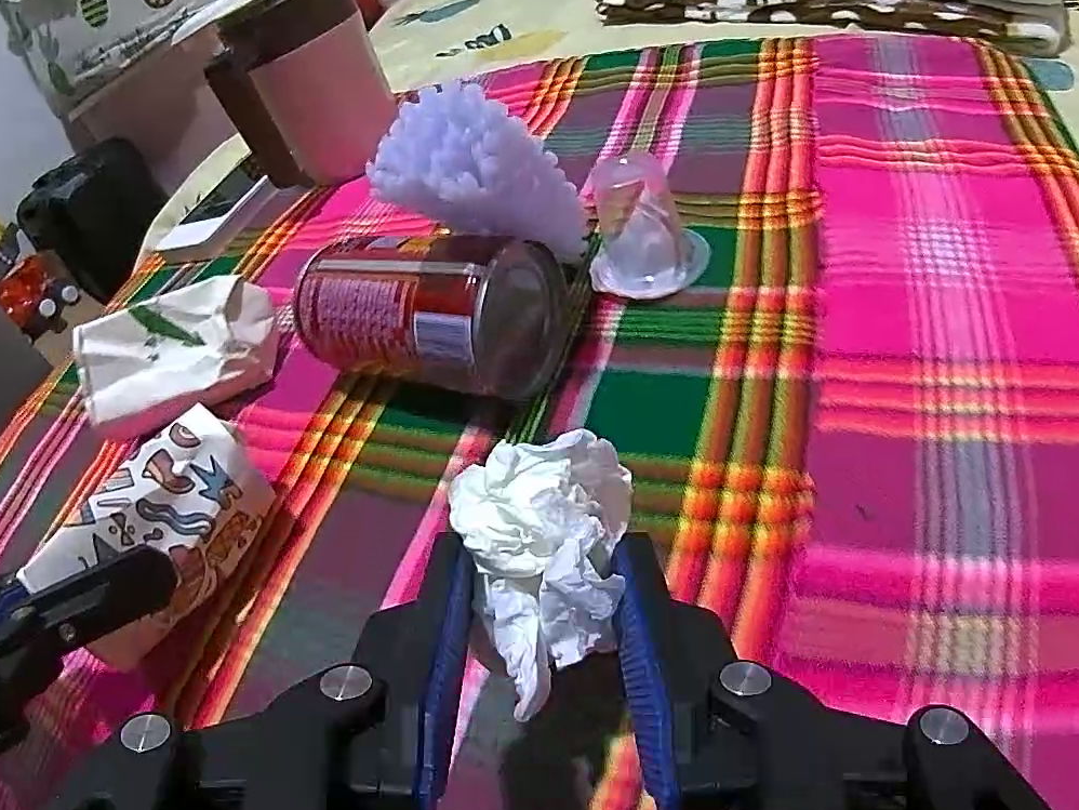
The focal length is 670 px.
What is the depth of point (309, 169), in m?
0.388
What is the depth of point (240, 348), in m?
0.255
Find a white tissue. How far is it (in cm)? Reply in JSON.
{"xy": [540, 515], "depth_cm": 10.8}
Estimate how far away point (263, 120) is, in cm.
33.2
